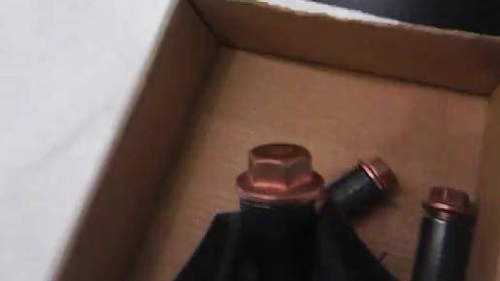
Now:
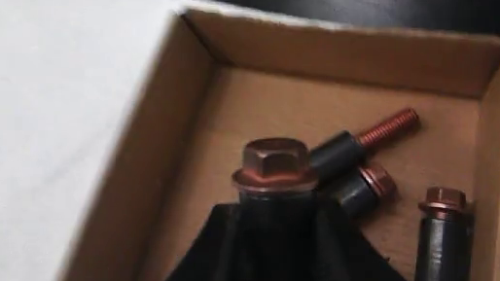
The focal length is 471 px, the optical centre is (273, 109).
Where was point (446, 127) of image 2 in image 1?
[451, 122]
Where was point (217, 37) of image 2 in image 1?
[221, 19]
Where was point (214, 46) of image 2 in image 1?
[217, 27]
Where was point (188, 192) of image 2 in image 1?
[187, 177]
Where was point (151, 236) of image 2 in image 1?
[149, 220]
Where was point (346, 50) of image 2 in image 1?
[356, 41]
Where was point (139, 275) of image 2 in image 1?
[137, 258]
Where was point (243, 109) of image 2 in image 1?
[245, 93]
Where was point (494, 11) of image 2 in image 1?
out of view
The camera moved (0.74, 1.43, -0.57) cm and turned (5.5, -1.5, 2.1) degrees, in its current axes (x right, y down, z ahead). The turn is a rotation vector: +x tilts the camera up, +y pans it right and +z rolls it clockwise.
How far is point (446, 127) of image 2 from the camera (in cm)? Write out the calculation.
In image 1: (451, 122)
Lens distortion: small
Corrected for the turn = (451, 122) rotated by (-5.5, 1.5, -2.1) degrees = (468, 161)
Disparity in y = 161 − 127 = 34 px
Pixels from centre = 161 − 109 = 52 px
Depth = (focal length × move down − pixels from centre × move ahead) / disparity = (471 × 1.43 − 52 × (-0.57)) / 34 = (673.53 − (-29.64)) / 34 = 703.17 / 34 = 20.7 cm
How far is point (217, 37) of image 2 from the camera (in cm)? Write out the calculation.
In image 1: (221, 19)
Lens distortion: small
Corrected for the turn = (221, 19) rotated by (-5.5, 1.5, -2.1) degrees = (232, 67)
Disparity in y = 67 − 37 = 30 px
Pixels from centre = 67 − 109 = -42 px
Depth = (focal length × move down − pixels from centre × move ahead) / disparity = (471 × 1.43 − (-42) × (-0.57)) / 30 = (673.53 − 23.94) / 30 = 649.59 / 30 = 21.7 cm
